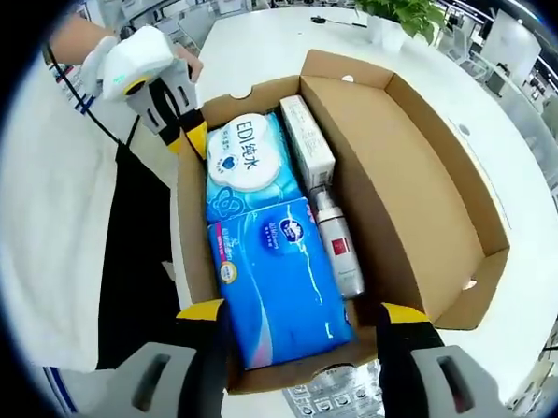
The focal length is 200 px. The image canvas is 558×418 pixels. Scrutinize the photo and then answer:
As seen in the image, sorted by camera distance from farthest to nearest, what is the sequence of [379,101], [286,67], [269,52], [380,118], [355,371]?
[269,52]
[286,67]
[379,101]
[380,118]
[355,371]

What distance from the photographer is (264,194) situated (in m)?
0.186

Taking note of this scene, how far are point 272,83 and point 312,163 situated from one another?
12.3 centimetres

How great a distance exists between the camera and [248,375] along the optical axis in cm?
11.4

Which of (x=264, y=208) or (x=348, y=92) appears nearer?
(x=264, y=208)

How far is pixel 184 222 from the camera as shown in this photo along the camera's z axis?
0.504 feet

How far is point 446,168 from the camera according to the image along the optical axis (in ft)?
0.593

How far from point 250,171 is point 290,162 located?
0.149 ft

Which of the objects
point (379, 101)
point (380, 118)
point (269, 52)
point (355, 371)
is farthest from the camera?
point (269, 52)

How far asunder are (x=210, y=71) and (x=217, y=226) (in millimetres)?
487

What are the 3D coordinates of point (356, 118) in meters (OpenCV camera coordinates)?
(0.079, -0.096, 0.178)

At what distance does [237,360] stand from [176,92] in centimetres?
27.0

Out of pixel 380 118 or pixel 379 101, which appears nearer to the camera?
pixel 380 118

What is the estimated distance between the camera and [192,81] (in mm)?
170

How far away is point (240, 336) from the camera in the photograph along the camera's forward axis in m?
0.131

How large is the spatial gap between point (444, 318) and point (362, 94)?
26.4cm

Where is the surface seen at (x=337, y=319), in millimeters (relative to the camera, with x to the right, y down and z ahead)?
(45, 86, 131)

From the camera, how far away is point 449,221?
0.142 meters

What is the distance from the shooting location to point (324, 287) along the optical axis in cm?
14.2

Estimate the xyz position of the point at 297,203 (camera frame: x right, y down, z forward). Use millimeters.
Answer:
(17, -5, 175)

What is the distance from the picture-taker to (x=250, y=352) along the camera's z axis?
125 millimetres

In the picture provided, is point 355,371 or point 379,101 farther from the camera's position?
point 379,101

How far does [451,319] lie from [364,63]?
1.019 ft
